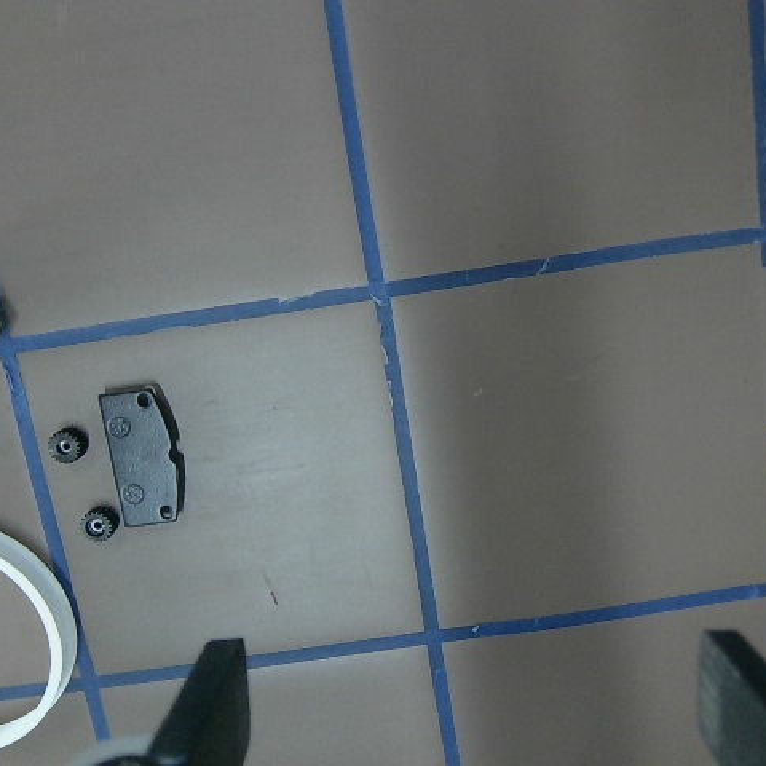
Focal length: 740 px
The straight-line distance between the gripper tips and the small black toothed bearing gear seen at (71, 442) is 0.385 m.
